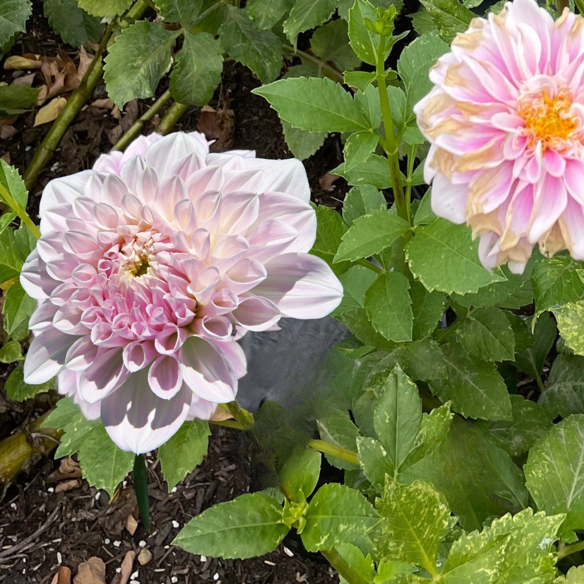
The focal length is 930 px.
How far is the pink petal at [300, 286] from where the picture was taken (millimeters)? 582 millimeters
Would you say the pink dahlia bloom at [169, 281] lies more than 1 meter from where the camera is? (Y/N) N
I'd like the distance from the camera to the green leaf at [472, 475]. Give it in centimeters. 76.2 centimeters
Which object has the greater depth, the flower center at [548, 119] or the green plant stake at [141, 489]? The green plant stake
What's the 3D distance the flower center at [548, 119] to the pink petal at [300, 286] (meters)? 0.179 meters
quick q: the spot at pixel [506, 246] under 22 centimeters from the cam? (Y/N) N
